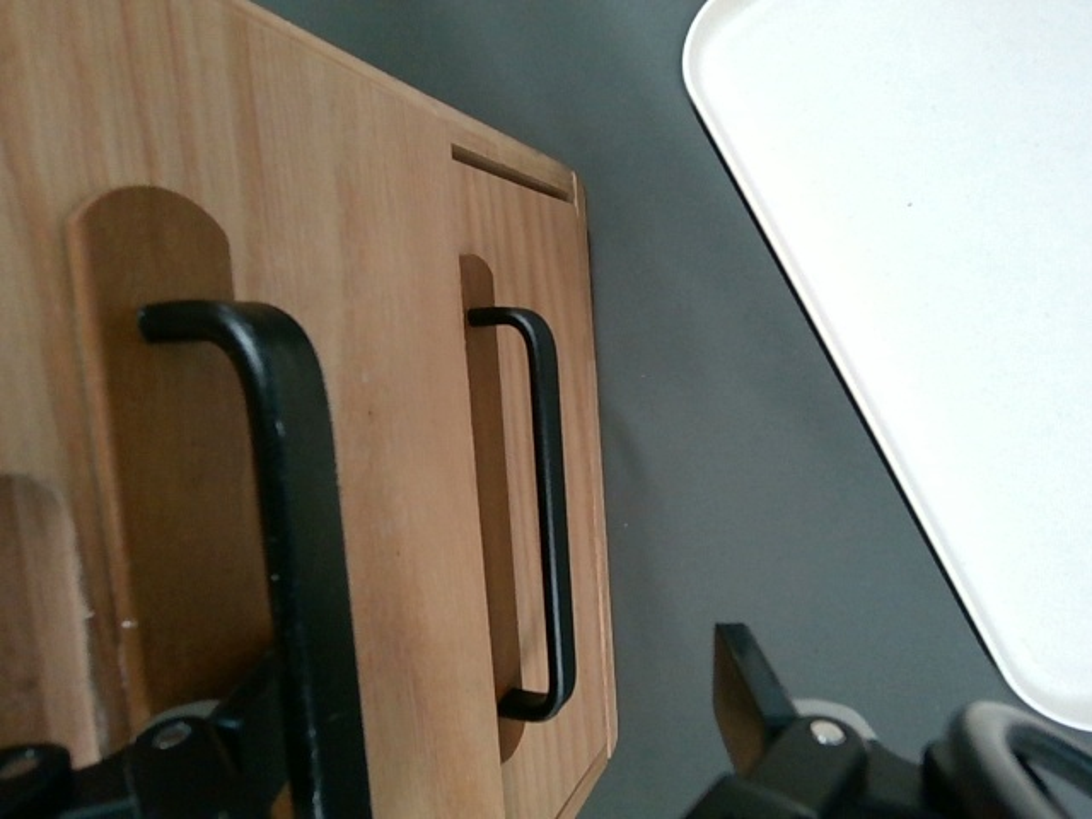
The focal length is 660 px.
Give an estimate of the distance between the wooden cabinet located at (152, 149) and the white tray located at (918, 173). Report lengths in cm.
30.4 centimeters.
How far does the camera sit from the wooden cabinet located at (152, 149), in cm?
14.1 centimeters.
